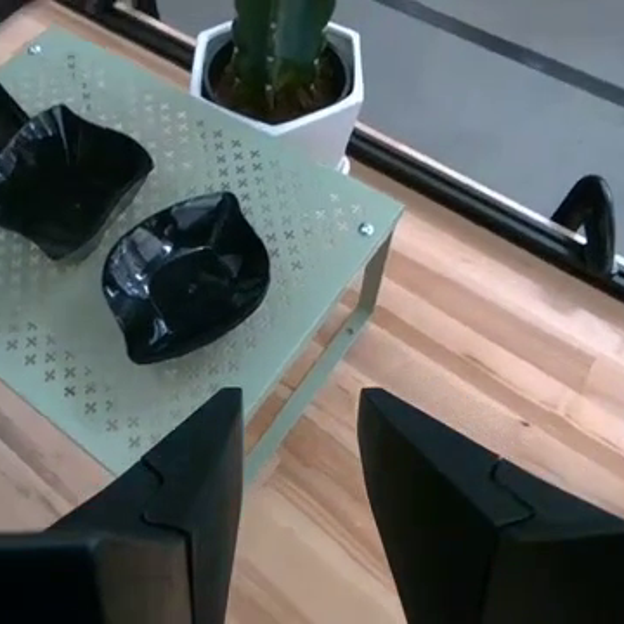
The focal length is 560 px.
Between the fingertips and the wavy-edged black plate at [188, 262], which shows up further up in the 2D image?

In the 2D image, the wavy-edged black plate at [188, 262] appears further up.

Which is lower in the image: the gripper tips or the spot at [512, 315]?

The gripper tips are lower in the image.

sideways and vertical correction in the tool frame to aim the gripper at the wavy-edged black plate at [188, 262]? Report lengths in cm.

The gripper should go 4.7 centimeters to the left and 2.8 centimeters down.

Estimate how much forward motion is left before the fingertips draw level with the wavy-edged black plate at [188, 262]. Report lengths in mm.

204 millimeters forward.

